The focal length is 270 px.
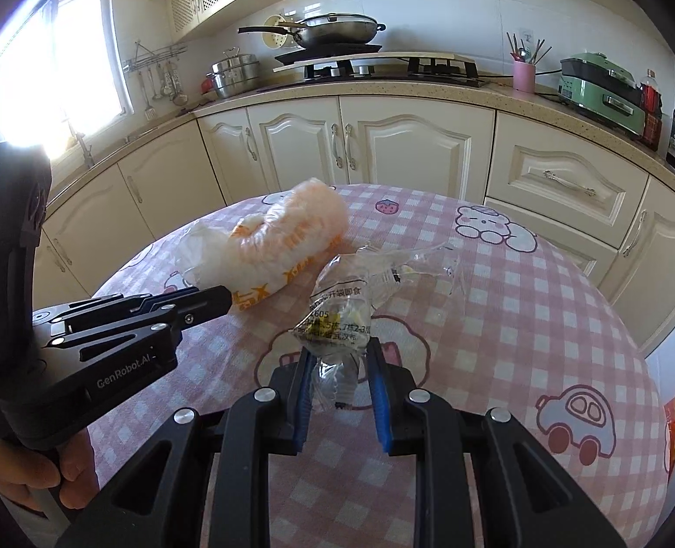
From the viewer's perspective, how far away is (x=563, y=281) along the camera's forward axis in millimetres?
150

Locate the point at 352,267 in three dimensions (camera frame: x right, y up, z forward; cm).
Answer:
(0.8, 0.3, 14.5)

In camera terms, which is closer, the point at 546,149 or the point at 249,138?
the point at 546,149

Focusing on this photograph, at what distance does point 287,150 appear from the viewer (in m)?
0.847

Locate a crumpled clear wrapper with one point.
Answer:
(340, 316)

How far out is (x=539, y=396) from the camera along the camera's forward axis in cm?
10.4

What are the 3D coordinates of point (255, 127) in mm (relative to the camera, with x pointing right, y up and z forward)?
(-303, 538, 852)

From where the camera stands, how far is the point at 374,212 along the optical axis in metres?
0.238

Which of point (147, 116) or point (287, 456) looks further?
point (147, 116)

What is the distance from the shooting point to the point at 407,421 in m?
0.068

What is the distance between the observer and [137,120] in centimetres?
109.8

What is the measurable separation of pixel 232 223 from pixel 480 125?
0.537 m

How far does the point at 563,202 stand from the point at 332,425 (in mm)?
653

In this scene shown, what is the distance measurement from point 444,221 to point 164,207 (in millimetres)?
1244

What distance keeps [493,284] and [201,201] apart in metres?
1.362

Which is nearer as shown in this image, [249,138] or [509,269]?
[509,269]

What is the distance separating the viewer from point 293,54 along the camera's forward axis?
0.715 metres

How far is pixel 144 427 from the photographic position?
11.7cm
